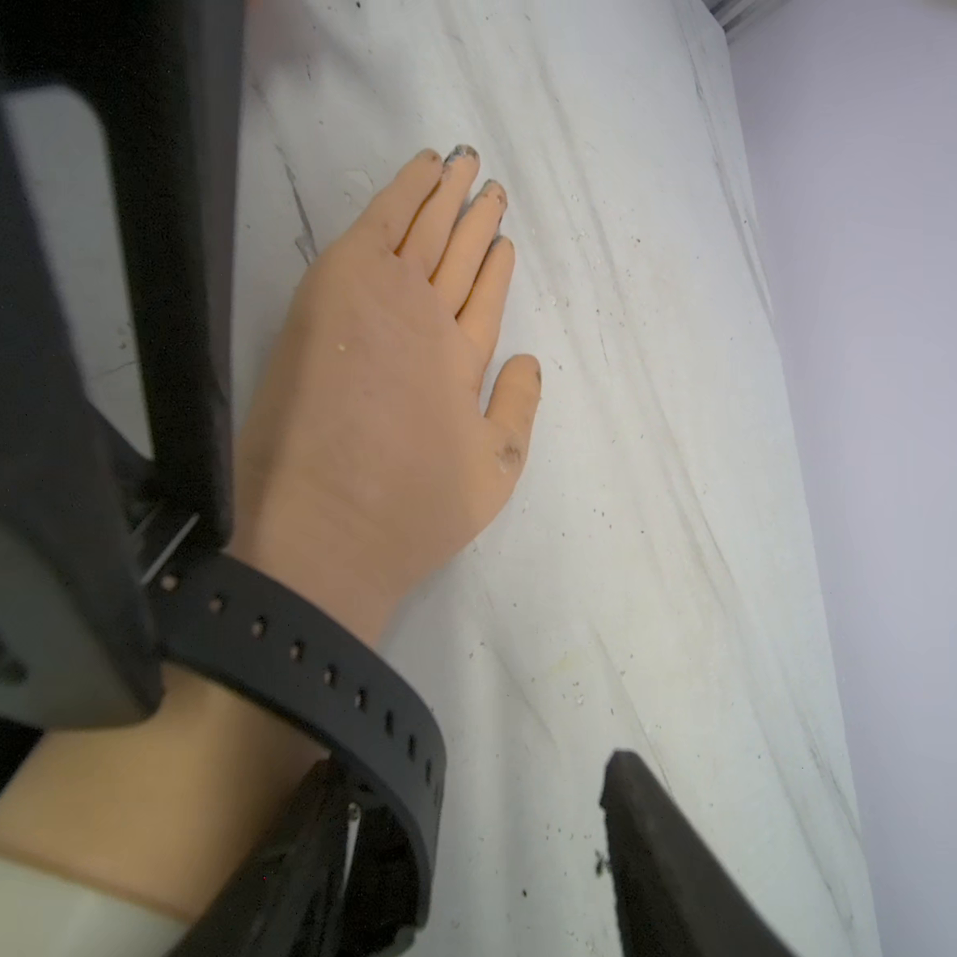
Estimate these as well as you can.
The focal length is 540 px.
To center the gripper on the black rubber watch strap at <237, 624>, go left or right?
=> left
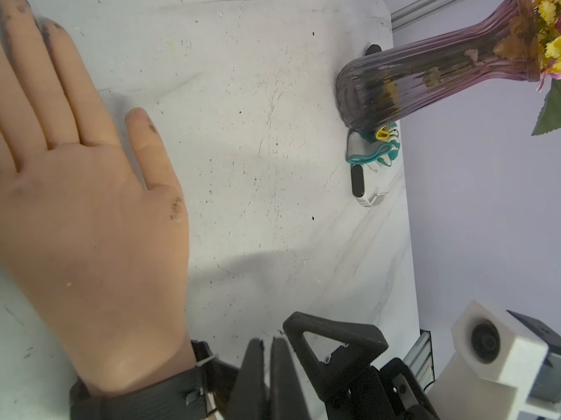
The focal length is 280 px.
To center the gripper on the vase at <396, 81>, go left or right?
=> right
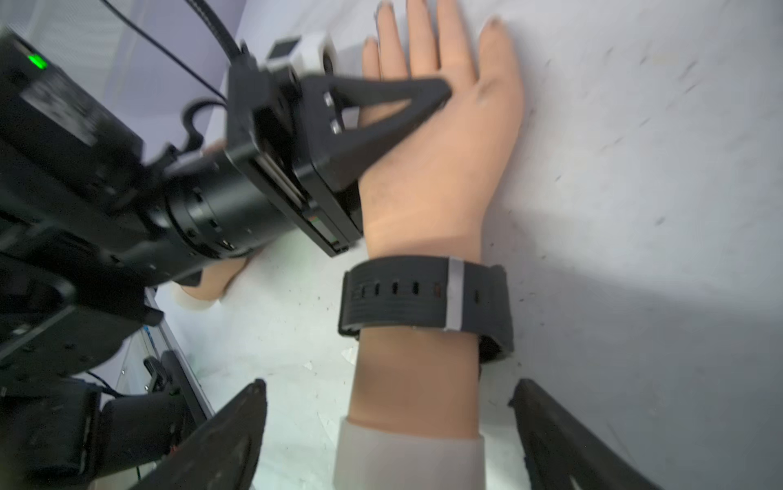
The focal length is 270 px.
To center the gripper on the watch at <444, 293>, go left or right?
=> right
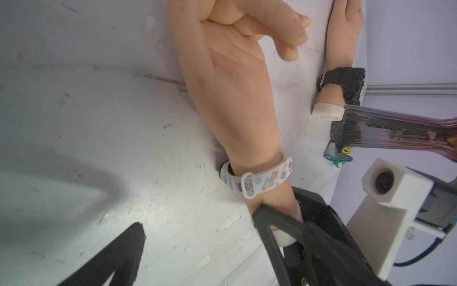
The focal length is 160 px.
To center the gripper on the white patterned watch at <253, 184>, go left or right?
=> right
